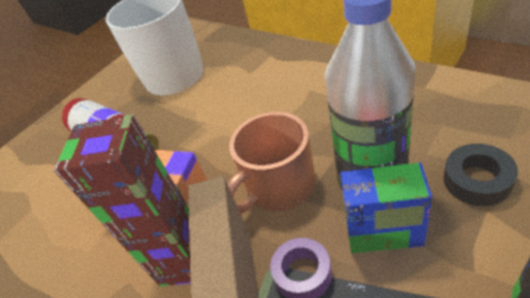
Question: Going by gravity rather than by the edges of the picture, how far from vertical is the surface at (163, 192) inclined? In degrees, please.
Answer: approx. 0°

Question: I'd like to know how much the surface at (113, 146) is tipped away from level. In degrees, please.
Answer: approx. 1°

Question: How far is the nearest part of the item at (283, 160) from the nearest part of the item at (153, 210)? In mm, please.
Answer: approx. 27 millimeters

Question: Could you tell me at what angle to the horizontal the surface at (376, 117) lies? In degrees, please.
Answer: approx. 90°

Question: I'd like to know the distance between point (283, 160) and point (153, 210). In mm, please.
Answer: approx. 122 millimeters

